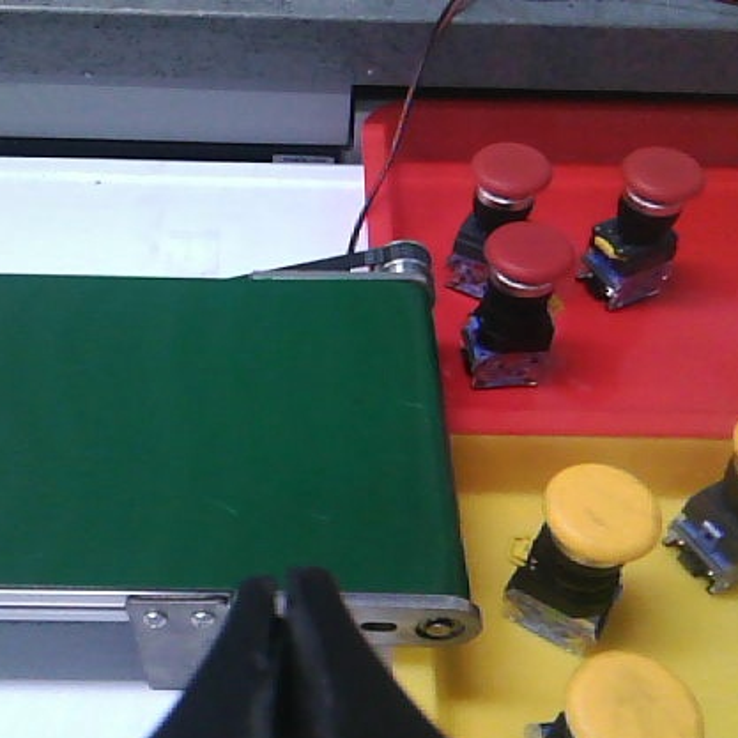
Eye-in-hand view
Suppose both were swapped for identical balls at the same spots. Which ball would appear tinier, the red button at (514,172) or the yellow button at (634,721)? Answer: the red button
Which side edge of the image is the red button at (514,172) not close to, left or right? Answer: left
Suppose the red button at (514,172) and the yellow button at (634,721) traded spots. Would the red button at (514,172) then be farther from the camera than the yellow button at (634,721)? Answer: no
